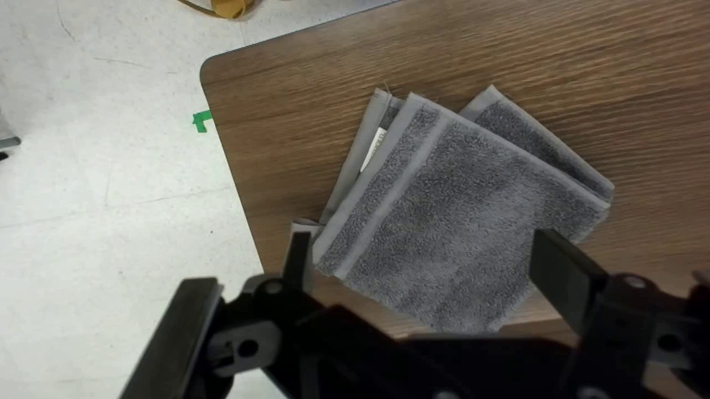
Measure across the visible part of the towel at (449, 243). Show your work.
Actual span ≈ 17.2 cm
Endpoints: (405, 312), (514, 144)
Span in pixels = √((514 - 405)² + (312 - 144)²) = 200 px
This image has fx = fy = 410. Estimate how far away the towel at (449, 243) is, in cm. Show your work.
Depth = focal length · actual span / span in pixels = 410 · 17.2 / 200 = 35.3 cm
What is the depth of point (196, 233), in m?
1.28
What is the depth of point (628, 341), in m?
0.09
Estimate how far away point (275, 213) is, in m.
0.37
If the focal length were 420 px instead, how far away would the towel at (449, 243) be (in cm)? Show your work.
Depth = focal length · actual span / span in pixels = 420 · 17.2 / 200 = 36.1 cm
